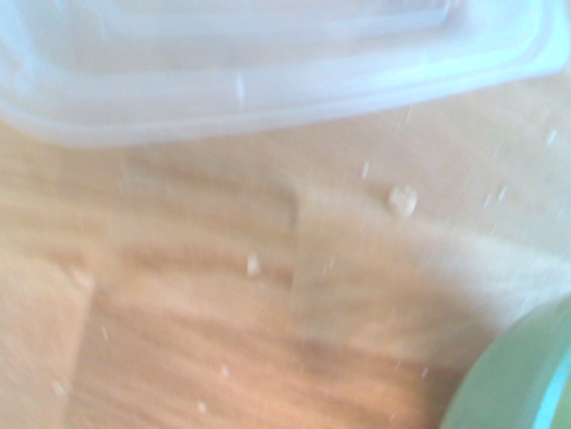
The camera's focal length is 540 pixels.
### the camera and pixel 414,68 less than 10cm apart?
No

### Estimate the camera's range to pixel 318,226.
18.2cm

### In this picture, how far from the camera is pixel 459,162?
20.9cm

